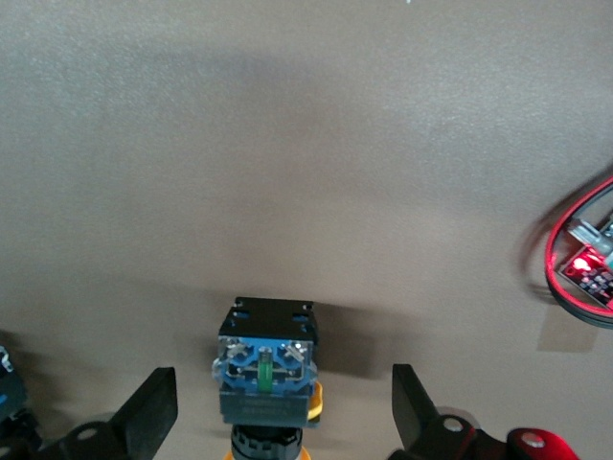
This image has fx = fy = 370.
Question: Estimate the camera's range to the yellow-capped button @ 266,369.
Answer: 0.130m

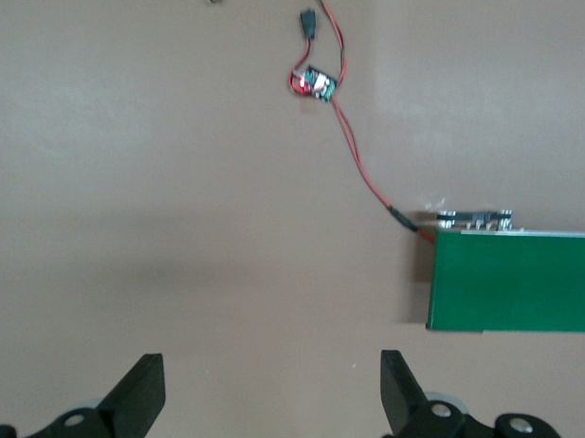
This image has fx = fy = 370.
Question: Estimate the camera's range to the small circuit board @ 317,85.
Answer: 0.536m

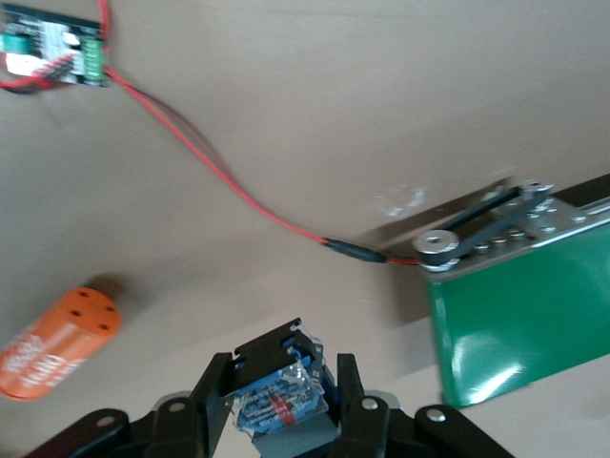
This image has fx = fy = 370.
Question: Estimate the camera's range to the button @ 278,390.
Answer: 0.129m

